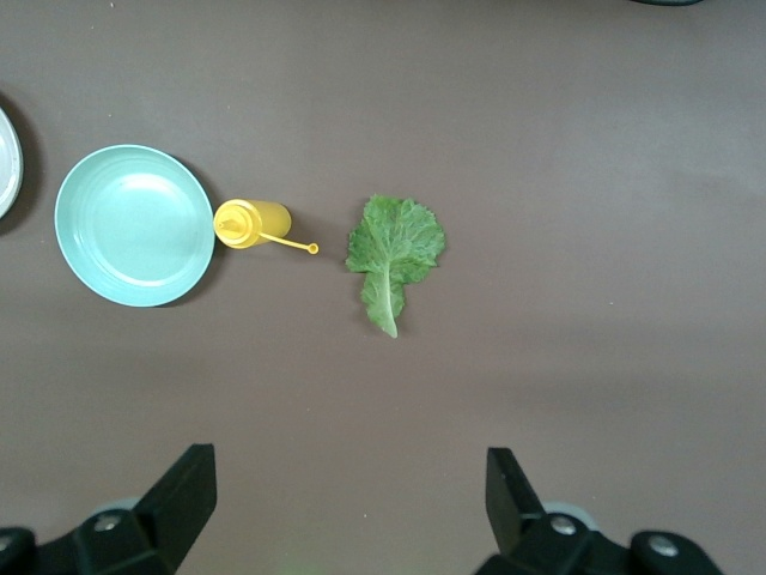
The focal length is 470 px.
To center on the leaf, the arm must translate right.
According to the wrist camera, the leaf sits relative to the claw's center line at 73 mm up.
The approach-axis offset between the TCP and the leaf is 420 mm.
